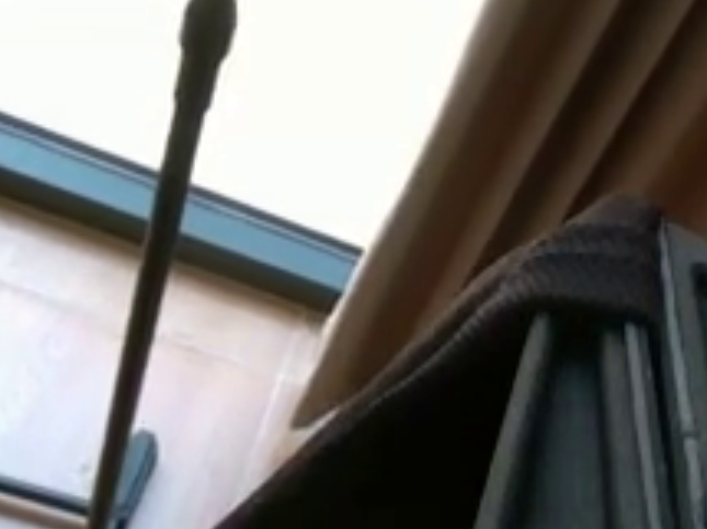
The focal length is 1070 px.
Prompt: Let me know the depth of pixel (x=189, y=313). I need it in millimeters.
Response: 1562 mm

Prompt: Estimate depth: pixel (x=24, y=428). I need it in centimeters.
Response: 137.6 cm

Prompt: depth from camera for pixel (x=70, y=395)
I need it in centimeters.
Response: 142.1 cm

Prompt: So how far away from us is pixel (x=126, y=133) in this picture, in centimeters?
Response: 174.4 cm

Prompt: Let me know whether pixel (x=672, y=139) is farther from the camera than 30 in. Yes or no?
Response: Yes

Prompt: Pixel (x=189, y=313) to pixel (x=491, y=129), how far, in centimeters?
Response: 59.0 cm

